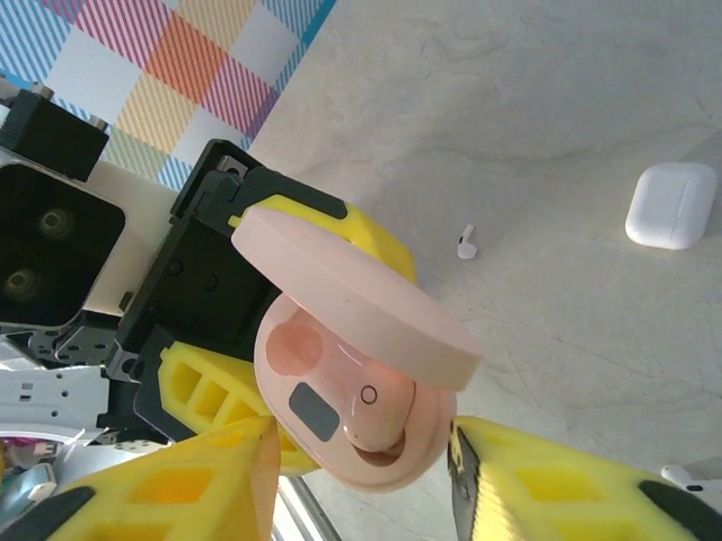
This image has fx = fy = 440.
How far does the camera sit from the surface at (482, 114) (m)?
About 0.429 m from the camera.
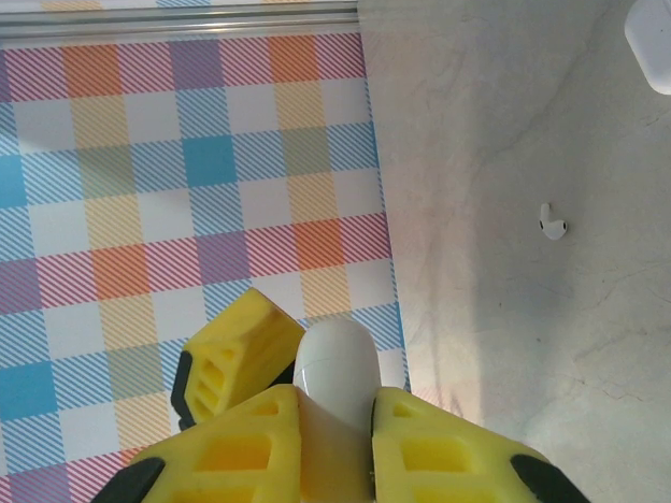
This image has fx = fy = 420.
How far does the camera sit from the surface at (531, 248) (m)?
About 0.375 m from the camera.
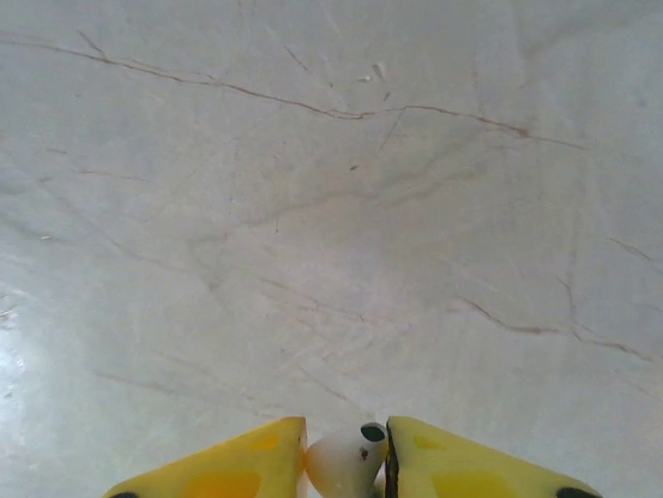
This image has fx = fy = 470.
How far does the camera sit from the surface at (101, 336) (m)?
About 0.148 m from the camera.
